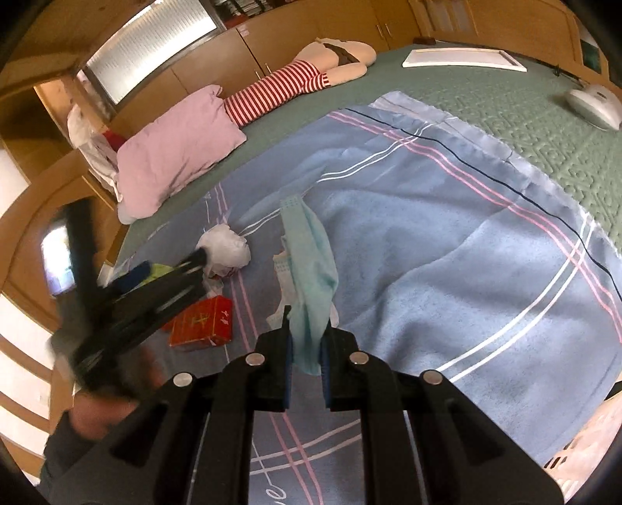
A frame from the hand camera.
Q: Give the pixel coordinates of a light-blue mask. It may not be in the frame, in which case answer unknown.
A: (x=311, y=280)
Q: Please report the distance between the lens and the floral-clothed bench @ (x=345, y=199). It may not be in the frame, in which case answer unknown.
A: unknown
Q: Now determine: the blue blanket @ (x=447, y=249) or point (x=121, y=219), which is farther from the camera? It may not be in the frame, in which case answer unknown.
A: Point (x=121, y=219).
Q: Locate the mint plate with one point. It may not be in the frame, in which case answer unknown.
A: unknown
